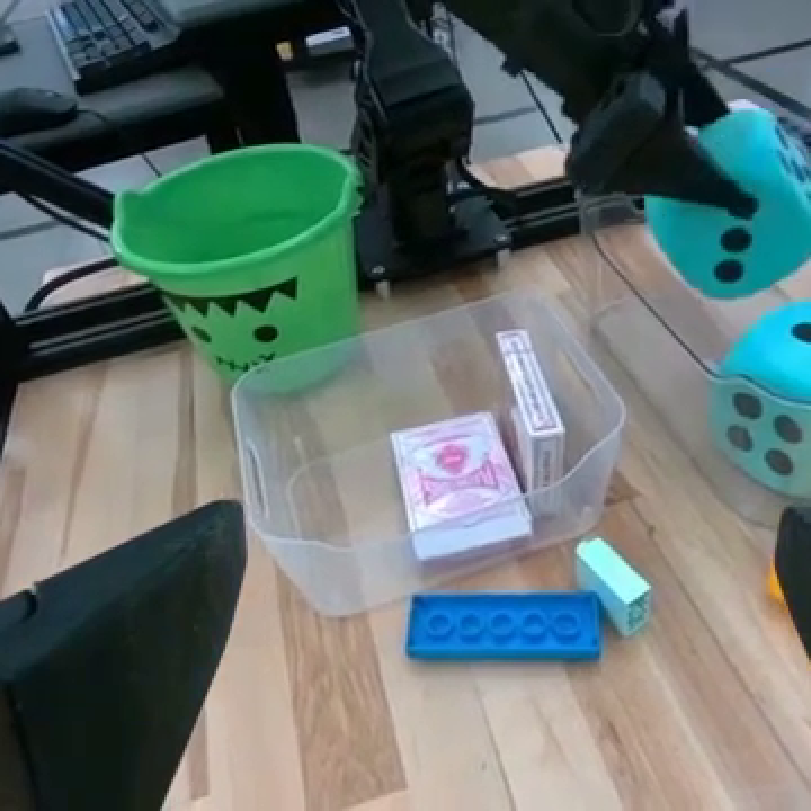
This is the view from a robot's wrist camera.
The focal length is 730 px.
From the camera's view, the green-and-yellow brick seen at (609,577) is on which side of the cyan foam die seen at (733,251): right or left?
Answer:
Left
If the cyan foam die seen at (733,251) were moved halfway toward the green-and-yellow brick seen at (609,577), would it then be right of the green-and-yellow brick seen at (609,577) in the camera's view?
Answer:
Yes
Compared with the green-and-yellow brick seen at (609,577), does the cyan foam die seen at (733,251) have more room between it and the photo's top edge?
Answer:
No
